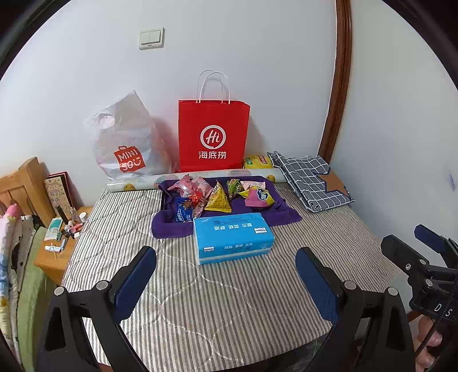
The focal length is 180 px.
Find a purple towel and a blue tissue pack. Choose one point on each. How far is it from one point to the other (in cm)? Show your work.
Purple towel: pixel (164, 226), depth ~ 37.5 cm
Blue tissue pack: pixel (231, 237), depth ~ 33.3 cm
Difference across the image ~ 14.8 cm
Depth difference = 37.5 - 33.3 = 4.2 cm
Distance = sqrt(difference across the image**2 + depth difference**2) = sqrt(14.8**2 + 4.2**2) = 15.4 cm
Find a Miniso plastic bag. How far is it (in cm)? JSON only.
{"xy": [126, 141], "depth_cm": 44.9}
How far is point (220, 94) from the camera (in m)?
0.566
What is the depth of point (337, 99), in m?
0.599
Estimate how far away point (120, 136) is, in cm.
42.8
